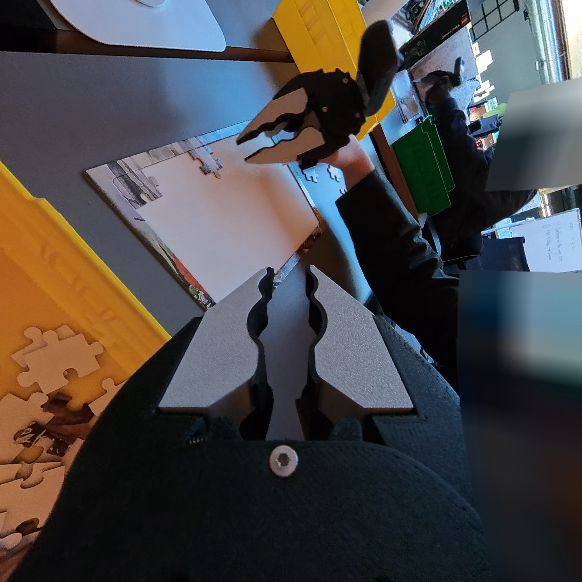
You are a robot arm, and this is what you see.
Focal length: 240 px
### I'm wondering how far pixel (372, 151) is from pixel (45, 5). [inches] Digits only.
28.3

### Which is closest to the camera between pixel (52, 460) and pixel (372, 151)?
pixel (52, 460)

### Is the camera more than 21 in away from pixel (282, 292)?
no

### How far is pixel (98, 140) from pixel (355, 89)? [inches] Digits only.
11.5

